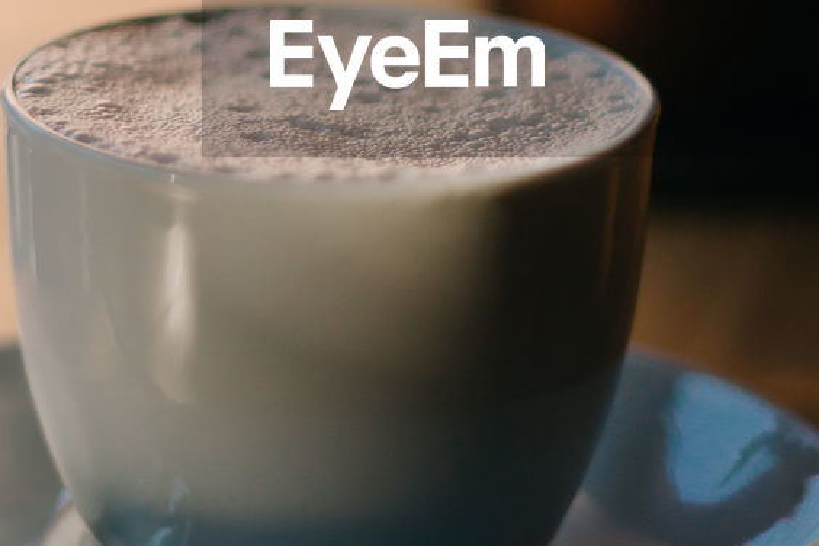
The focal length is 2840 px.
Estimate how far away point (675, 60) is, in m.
0.600
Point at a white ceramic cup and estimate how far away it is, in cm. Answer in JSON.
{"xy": [323, 378], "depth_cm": 34.4}
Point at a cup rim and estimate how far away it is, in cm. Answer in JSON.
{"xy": [341, 186], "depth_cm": 33.7}
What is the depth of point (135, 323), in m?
0.350
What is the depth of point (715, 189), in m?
0.574
